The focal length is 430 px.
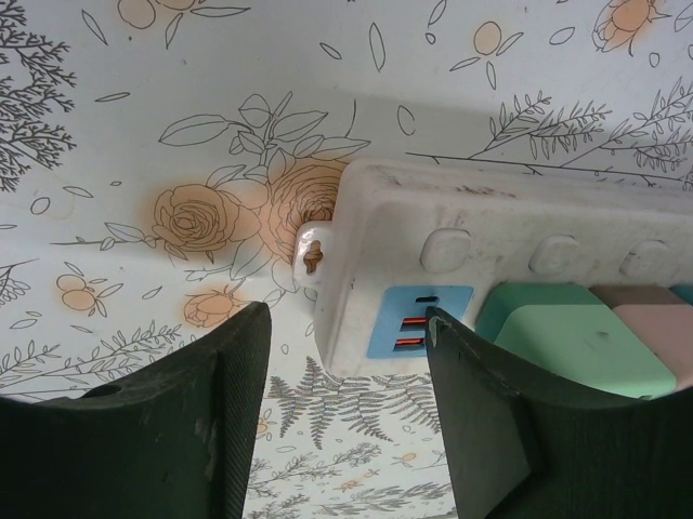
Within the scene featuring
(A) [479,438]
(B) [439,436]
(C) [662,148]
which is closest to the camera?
(A) [479,438]

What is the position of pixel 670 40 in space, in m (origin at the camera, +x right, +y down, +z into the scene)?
(0.111, -0.075, 0.143)

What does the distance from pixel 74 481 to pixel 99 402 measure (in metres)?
0.01

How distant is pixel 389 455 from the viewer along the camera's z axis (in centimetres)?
26.1

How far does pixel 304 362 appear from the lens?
0.20 metres

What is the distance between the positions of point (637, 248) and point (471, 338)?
92 mm

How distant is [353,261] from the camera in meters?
0.13

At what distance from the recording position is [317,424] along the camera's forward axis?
0.23 meters

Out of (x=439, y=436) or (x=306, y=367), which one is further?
(x=439, y=436)

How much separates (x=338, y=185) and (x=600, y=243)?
0.09 m

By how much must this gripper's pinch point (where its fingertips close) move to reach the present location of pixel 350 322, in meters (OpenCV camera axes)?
(0.001, 0.002, -0.006)

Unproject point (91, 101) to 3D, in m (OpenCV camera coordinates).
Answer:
(-0.069, -0.044, 0.115)

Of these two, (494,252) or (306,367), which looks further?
(306,367)

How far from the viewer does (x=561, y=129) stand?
0.503ft

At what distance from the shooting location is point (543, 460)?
0.06 meters

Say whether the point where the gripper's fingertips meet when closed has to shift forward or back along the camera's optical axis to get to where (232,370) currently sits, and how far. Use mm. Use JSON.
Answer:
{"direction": "back", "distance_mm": 46}

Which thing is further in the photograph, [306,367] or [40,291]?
[306,367]

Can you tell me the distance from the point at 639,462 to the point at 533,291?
0.11m

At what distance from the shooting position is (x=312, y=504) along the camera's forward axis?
276 mm

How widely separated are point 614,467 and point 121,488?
6.4 centimetres

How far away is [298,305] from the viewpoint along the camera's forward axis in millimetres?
174

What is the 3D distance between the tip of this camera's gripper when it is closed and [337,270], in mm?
18

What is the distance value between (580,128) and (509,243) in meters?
0.06

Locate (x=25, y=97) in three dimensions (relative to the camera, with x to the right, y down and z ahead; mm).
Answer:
(-84, -43, 111)

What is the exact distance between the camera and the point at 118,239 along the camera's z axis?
140 mm

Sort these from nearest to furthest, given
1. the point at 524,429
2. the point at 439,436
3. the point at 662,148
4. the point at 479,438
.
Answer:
the point at 524,429
the point at 479,438
the point at 662,148
the point at 439,436

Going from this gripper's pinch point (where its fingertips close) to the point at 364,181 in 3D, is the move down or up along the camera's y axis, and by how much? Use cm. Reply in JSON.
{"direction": "up", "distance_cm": 4.2}
